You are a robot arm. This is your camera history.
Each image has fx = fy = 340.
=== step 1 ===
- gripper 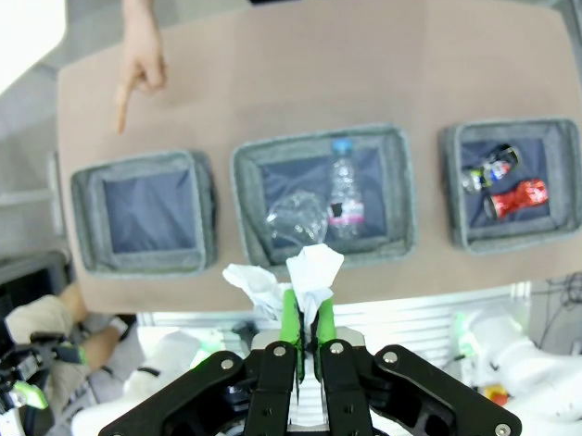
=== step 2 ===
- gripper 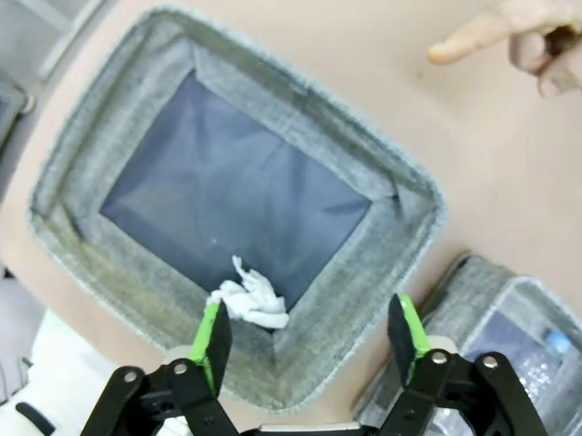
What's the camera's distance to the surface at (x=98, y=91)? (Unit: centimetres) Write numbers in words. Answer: twenty-three centimetres
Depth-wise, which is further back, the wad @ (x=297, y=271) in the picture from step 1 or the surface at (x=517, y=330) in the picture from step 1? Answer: the surface at (x=517, y=330) in the picture from step 1
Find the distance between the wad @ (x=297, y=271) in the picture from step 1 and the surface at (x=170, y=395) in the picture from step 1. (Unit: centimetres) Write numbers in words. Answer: eight centimetres
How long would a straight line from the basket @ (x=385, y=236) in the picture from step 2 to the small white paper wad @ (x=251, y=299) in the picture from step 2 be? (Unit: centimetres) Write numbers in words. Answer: thirteen centimetres
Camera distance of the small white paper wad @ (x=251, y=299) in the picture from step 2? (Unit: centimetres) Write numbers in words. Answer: twenty-nine centimetres
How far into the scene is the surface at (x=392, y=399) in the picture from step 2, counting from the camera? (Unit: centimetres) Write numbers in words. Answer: twenty-eight centimetres
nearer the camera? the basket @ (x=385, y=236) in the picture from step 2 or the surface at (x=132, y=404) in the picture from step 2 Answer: the surface at (x=132, y=404) in the picture from step 2
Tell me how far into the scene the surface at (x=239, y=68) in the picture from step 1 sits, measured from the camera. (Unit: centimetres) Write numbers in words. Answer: fifty-nine centimetres
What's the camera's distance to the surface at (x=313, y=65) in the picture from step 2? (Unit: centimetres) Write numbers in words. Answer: thirty centimetres
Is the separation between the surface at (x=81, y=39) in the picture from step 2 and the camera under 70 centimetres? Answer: no
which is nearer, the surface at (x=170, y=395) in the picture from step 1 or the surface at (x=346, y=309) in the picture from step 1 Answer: the surface at (x=170, y=395) in the picture from step 1
